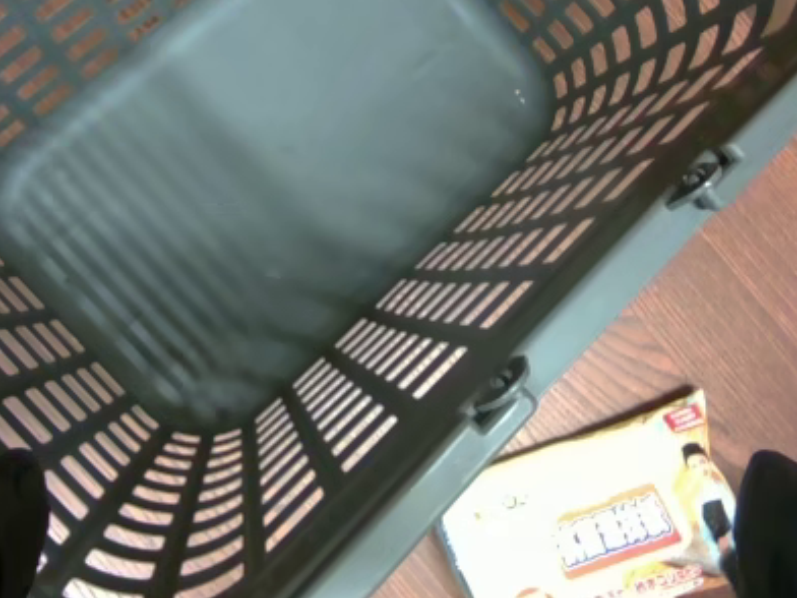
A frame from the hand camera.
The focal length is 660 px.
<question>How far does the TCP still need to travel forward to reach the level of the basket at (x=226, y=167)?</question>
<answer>35.7 centimeters</answer>
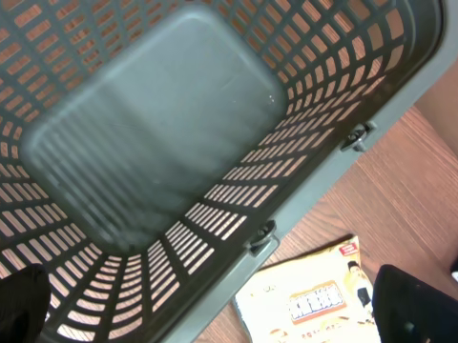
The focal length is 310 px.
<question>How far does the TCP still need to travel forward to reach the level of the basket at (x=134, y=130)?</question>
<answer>36.1 centimeters</answer>
